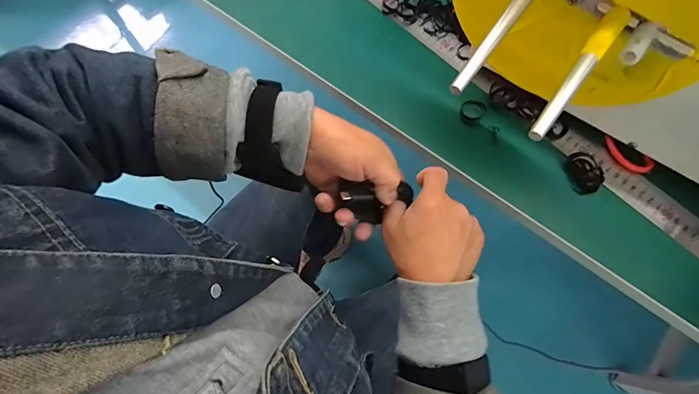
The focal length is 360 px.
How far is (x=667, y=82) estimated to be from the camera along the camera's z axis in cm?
25.9

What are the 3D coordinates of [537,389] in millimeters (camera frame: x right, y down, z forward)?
(640, 652, 1231)

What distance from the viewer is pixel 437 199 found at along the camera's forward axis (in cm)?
29.5

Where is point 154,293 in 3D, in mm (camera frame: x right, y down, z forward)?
(-95, 47, 177)

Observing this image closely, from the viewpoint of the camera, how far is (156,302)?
175mm

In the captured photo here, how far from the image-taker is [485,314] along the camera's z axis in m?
0.865

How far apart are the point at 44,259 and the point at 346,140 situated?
190mm

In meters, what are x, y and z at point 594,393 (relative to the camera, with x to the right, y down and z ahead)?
(0.767, 0.615, 1.136)

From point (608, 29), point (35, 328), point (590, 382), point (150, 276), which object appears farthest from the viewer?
point (590, 382)

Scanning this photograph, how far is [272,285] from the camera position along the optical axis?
319mm

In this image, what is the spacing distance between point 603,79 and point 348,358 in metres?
0.295

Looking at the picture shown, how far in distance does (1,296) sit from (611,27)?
34.4 cm

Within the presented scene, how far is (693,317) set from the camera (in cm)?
36.5

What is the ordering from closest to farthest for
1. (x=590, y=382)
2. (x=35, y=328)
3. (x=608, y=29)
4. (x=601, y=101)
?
(x=35, y=328) → (x=608, y=29) → (x=601, y=101) → (x=590, y=382)

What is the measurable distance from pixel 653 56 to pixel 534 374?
1332mm

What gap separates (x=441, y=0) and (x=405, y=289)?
373 mm

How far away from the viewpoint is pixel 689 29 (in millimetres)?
230

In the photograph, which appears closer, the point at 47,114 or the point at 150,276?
the point at 150,276

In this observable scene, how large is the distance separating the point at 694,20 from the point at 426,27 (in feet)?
0.899

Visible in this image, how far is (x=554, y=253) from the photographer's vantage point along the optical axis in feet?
2.760

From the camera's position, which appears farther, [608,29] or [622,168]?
[622,168]

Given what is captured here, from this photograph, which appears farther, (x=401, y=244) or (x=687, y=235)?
(x=687, y=235)

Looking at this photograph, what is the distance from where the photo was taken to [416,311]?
276 millimetres
